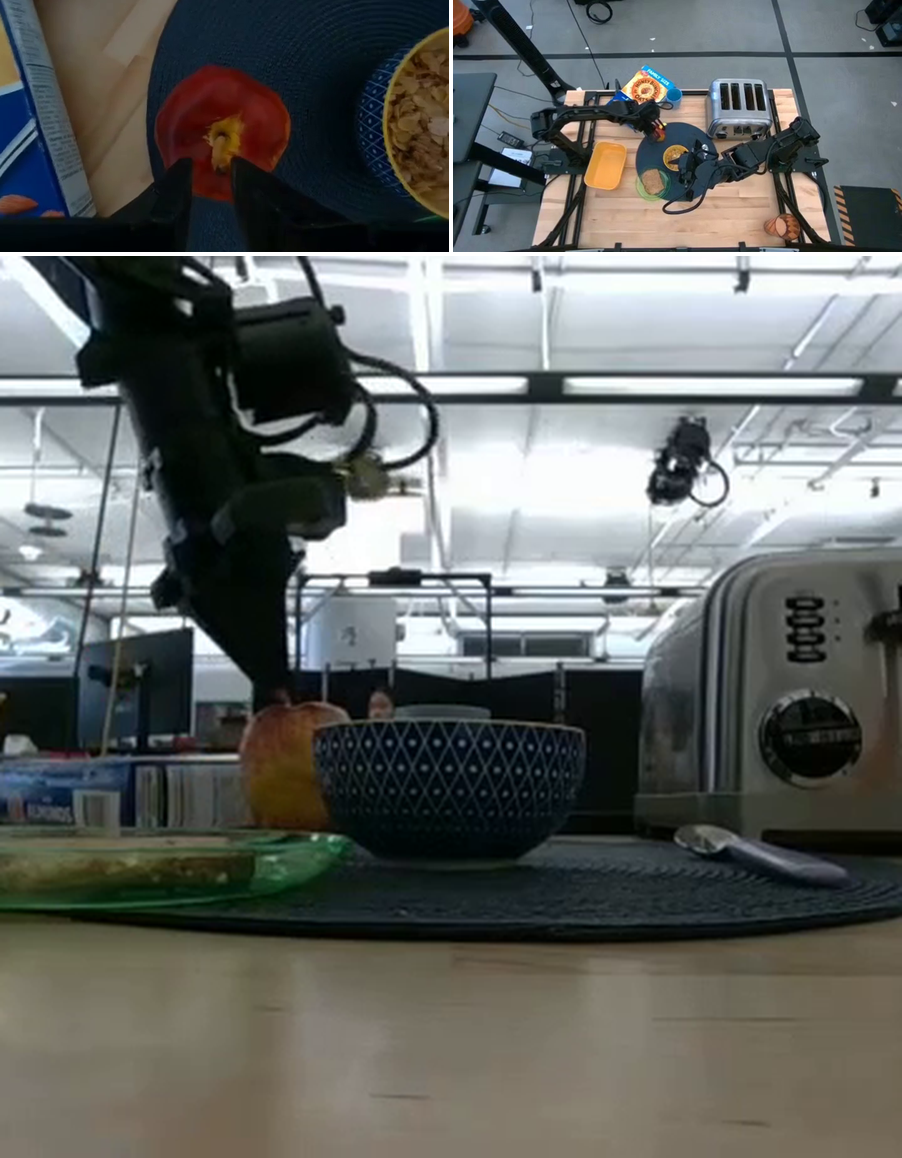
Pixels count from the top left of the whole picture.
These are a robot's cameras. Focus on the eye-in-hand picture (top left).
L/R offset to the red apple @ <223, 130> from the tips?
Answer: 0.004 m to the right
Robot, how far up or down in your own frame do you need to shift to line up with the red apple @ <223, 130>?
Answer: 0.011 m up
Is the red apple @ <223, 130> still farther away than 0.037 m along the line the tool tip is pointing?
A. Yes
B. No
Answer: B
